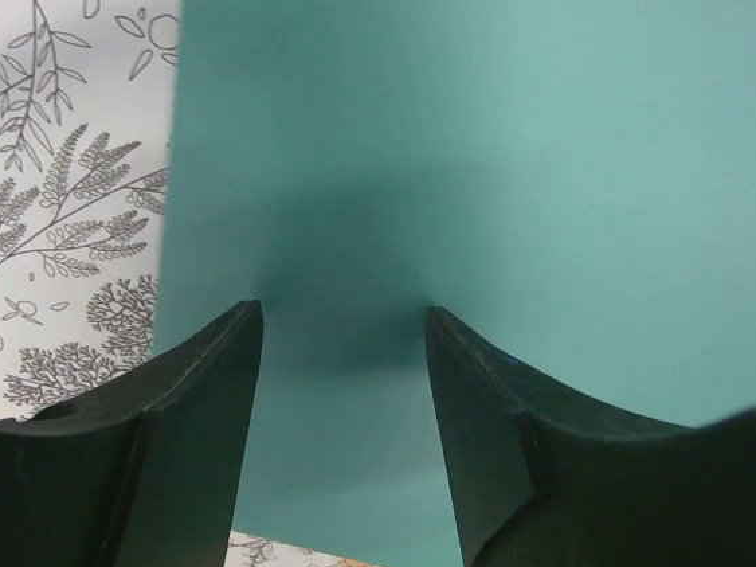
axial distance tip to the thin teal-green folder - 1.0 inches
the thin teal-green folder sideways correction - right by 1.7 inches
